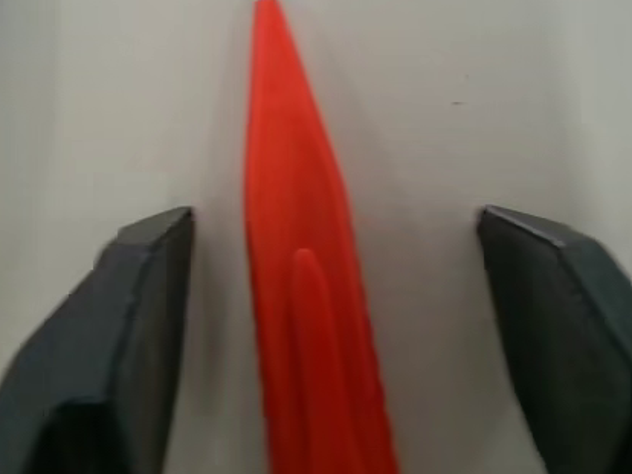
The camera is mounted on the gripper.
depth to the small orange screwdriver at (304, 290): 0.090 metres
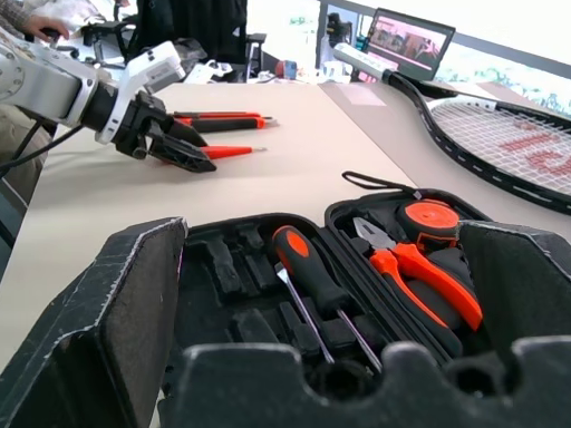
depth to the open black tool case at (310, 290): 0.301 metres
